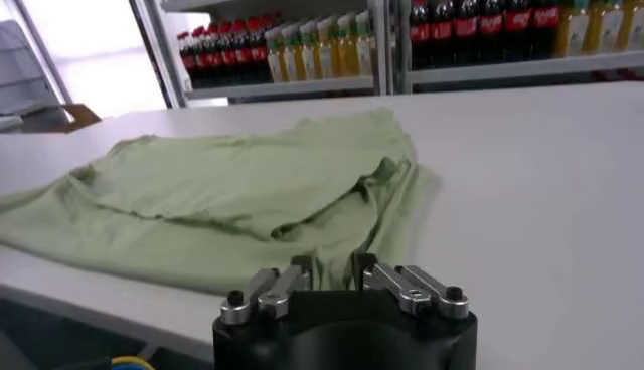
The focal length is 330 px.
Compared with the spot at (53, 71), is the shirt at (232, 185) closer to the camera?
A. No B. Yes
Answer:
B.
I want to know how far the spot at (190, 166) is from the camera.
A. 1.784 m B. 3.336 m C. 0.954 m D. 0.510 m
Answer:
D.
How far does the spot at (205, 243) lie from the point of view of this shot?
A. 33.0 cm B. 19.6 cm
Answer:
A.
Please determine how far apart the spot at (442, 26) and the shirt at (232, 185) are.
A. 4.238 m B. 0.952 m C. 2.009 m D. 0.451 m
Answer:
B.
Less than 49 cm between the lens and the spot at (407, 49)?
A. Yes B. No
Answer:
B.
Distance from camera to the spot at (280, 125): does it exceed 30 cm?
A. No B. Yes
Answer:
B.
